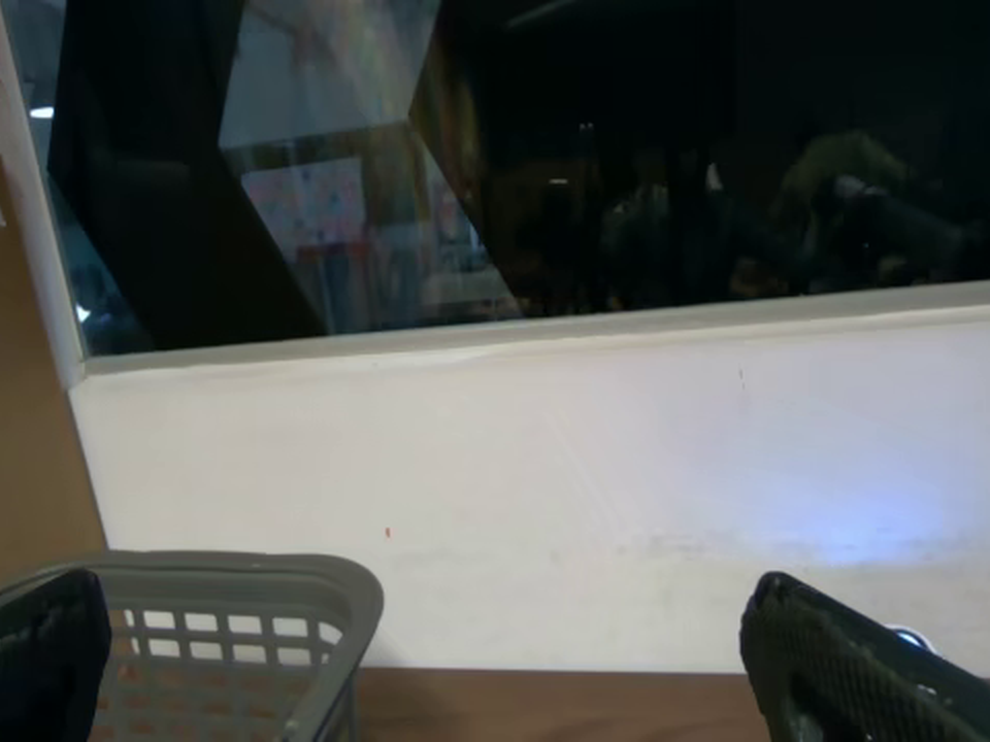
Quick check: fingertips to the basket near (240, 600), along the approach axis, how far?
26.5 centimeters in the pointing direction.
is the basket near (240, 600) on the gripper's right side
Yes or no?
No.
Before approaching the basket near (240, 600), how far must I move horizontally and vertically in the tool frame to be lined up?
Shift 12.0 centimeters to the left and 26.5 centimeters down.
